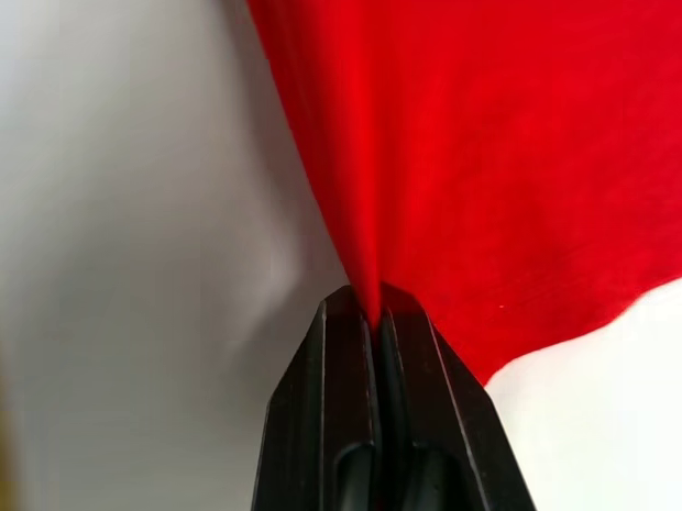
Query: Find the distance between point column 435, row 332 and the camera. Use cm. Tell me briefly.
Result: Estimated at 7.2 centimeters.
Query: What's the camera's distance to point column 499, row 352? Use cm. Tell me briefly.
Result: Looks like 10.6 centimeters.
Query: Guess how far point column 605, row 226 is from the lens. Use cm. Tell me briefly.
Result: 10.9 centimeters from the camera.
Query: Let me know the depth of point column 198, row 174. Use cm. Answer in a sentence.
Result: Point column 198, row 174 sits about 9.0 centimeters away.
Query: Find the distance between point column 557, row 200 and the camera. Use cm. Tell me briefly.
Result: Close to 10.5 centimeters.
